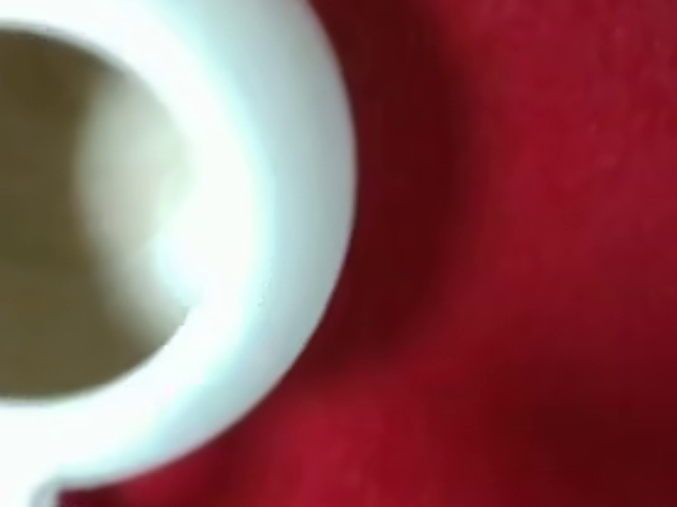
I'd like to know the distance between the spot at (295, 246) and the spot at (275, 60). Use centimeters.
approx. 2.3 centimeters
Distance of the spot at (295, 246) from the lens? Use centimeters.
approx. 18.8 centimeters
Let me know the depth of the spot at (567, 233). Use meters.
approx. 0.249 meters
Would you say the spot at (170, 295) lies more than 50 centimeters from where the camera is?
no
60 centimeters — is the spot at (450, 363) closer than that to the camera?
yes
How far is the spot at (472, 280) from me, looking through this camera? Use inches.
approx. 9.8 inches
